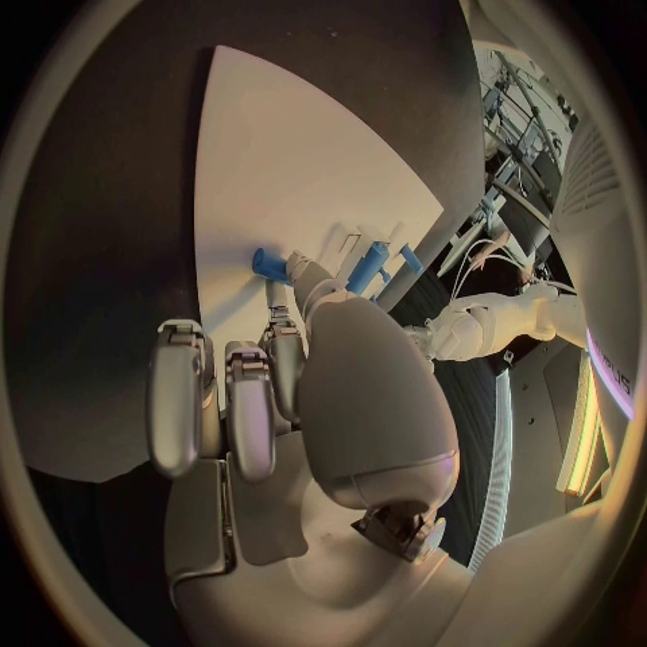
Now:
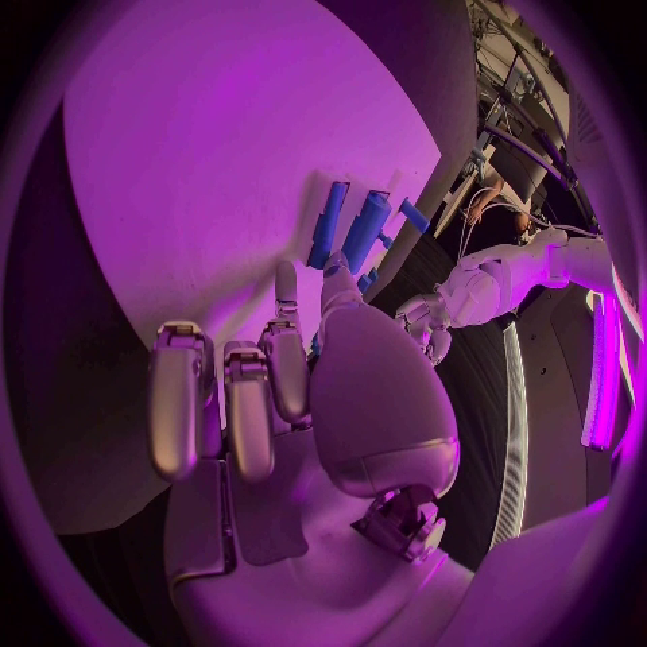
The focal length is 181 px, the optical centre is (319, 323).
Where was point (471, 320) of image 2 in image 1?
[451, 355]
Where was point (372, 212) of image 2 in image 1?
[374, 255]
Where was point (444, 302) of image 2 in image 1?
[431, 336]
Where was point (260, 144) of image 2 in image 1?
[306, 205]
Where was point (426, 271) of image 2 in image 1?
[425, 306]
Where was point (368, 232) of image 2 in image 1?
[369, 271]
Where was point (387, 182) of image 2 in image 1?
[390, 233]
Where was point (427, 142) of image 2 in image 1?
[430, 200]
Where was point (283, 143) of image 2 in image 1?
[320, 205]
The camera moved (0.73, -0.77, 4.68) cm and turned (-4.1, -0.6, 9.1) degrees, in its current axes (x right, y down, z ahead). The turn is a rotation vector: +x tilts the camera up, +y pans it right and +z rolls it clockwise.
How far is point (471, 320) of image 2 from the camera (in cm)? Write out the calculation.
Match in image 1: (451, 355)
Lens distortion: too large to triangulate
Depth ~ 27.0 cm
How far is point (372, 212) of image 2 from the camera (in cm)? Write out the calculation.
Match in image 1: (374, 255)
Lens distortion: too large to triangulate
Depth ~ 11.9 cm
